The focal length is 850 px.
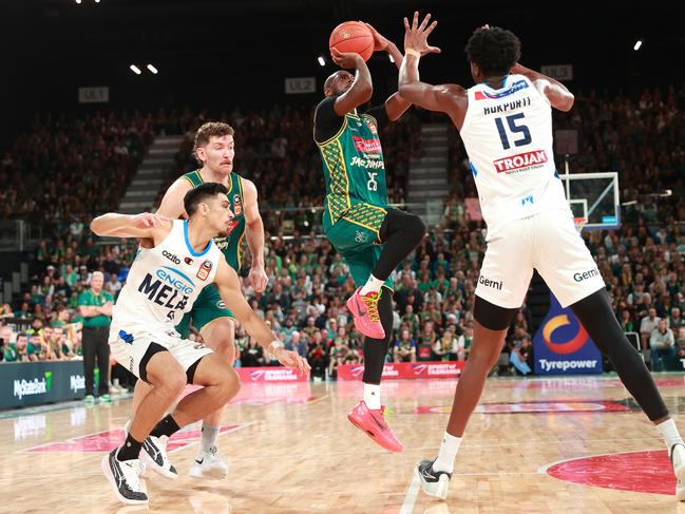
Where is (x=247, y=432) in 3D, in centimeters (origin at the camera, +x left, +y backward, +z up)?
(91, -812, -167)

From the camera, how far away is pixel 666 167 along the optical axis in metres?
23.8

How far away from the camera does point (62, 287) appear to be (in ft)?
71.5

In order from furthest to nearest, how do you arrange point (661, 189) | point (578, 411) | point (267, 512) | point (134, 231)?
point (661, 189) → point (578, 411) → point (134, 231) → point (267, 512)

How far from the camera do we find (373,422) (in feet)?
16.9

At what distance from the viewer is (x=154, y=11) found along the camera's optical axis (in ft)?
86.8

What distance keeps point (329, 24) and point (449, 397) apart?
754 inches

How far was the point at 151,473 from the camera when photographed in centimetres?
585

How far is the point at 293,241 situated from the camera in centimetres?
2198

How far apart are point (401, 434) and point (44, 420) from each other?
5.06 metres

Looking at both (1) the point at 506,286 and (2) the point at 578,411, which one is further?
(2) the point at 578,411

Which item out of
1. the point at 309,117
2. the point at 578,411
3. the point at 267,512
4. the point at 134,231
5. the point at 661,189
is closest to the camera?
the point at 267,512

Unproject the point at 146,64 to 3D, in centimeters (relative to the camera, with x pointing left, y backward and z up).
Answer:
(738, -3195, 722)

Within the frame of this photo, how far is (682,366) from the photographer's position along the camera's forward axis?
59.5ft

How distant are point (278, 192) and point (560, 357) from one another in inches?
441

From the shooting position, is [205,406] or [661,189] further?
[661,189]

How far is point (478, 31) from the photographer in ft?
14.7

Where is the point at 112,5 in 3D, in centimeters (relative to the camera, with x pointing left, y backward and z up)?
(707, -2614, 772)

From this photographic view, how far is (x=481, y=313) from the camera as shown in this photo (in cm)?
441

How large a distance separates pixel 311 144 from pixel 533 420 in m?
21.0

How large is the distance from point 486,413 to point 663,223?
1335 cm

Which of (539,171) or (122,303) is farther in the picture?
(122,303)

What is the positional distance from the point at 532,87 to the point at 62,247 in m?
20.3
